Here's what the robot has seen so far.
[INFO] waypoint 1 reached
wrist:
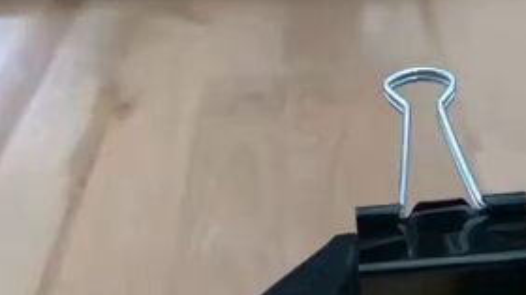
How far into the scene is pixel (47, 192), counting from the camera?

About 12.1 in.

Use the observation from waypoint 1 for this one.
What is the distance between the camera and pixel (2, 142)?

About 13.5 in.

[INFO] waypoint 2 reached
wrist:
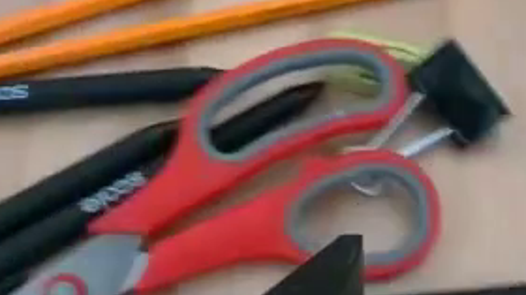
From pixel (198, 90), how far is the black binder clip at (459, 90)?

About 3.3 in.

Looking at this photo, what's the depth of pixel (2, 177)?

About 7.9 in.

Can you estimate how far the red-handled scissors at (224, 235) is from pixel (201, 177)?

About 0.7 in.

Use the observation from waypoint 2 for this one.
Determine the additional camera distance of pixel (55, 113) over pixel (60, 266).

About 1.3 in.

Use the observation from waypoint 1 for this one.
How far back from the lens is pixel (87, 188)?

About 12.1 in.

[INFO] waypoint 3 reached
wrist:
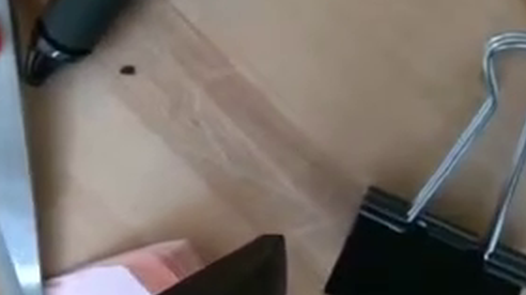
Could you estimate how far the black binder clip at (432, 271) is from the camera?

About 3.8 in.

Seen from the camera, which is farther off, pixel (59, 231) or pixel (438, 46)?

Pixel (59, 231).

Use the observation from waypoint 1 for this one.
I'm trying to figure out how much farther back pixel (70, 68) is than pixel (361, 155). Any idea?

About 3.4 in.

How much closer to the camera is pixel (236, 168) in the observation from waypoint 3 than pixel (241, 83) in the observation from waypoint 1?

9.8 in.

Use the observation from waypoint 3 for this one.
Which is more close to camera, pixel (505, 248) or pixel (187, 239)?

Pixel (505, 248).

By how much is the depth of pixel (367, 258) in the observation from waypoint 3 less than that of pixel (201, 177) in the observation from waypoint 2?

3.2 in.

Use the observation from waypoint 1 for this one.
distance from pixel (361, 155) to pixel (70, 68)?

About 7.5 in.

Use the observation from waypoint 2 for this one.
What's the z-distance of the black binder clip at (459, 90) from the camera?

About 7.4 in.

